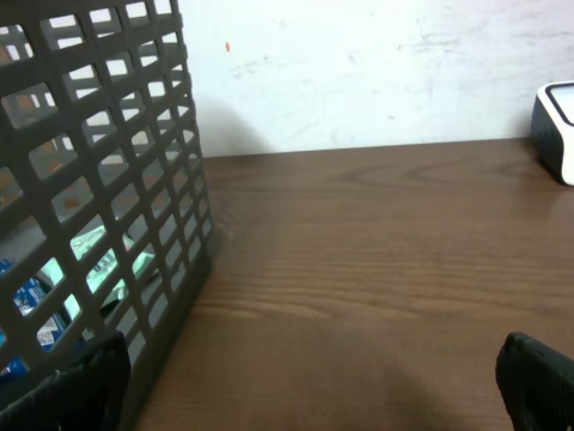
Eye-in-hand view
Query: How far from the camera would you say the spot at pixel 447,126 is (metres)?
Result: 0.551
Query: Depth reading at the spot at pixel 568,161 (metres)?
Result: 0.401
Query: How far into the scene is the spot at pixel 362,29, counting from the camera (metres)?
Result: 0.503
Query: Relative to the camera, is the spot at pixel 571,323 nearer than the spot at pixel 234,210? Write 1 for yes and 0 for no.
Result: 1
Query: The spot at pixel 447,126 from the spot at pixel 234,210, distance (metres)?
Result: 0.328
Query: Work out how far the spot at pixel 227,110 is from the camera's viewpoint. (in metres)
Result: 0.592
